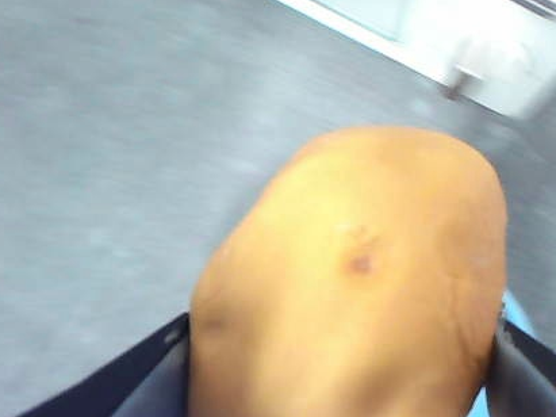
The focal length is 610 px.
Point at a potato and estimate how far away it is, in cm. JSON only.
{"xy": [345, 309], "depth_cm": 10.4}
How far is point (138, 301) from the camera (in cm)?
30.1
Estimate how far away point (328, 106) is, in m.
0.318
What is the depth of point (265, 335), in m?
0.107
